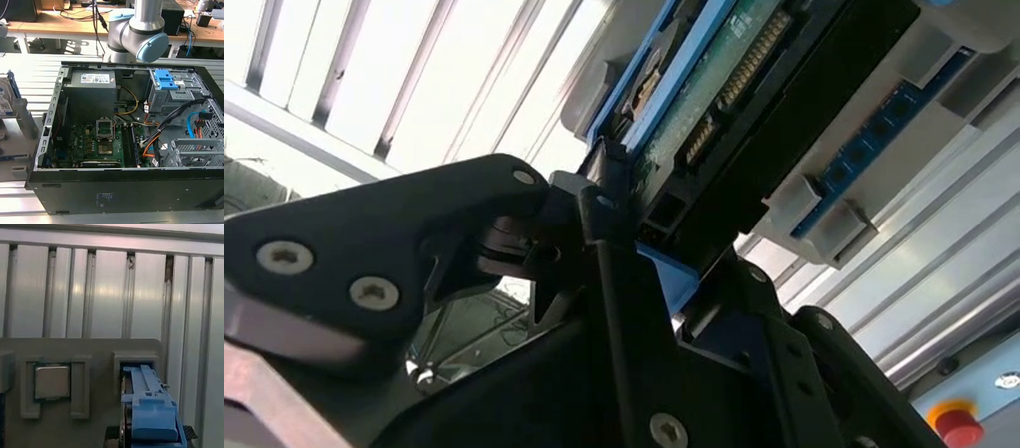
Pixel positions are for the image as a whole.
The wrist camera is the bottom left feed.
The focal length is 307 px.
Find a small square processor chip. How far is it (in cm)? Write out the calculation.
Pixel: (51, 381)
Edges: (52, 364), (52, 399)
Size in the image = 399 − 364 = 35 px
Real size ≈ 3.4 cm
Distance from the camera = focal length × real size ÷ size in the image = 307 × 3.4 ÷ 35 = 29.8 cm
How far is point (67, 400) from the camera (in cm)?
29.6
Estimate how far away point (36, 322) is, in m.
0.307
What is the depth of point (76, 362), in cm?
29.1
